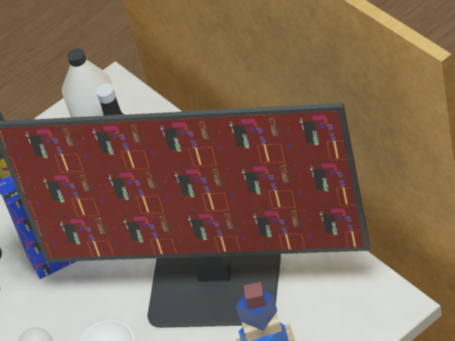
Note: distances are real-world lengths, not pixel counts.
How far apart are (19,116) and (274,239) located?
173.0 cm

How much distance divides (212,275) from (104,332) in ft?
0.68

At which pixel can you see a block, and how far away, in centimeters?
(257, 314), 270.5 centimeters

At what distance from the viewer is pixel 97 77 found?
117.49 inches

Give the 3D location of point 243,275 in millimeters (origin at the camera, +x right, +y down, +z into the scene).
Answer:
(27, 180, 2956)

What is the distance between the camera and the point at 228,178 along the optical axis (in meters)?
2.74

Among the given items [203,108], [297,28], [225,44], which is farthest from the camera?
[203,108]

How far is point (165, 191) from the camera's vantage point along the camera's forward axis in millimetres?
2779

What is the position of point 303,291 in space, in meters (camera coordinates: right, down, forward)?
(0.129, 0.204, 2.922)

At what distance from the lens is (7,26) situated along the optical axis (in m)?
4.68

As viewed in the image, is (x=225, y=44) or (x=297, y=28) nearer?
(x=297, y=28)

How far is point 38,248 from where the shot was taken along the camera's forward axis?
299.4cm

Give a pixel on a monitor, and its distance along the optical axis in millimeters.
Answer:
[191, 197], 2783 millimeters

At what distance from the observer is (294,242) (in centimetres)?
284.3

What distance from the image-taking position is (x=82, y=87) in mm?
2975

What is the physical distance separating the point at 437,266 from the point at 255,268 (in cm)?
30.9

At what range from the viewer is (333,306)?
113.78 inches

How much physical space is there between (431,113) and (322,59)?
25.9 centimetres

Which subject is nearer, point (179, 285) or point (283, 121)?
point (283, 121)
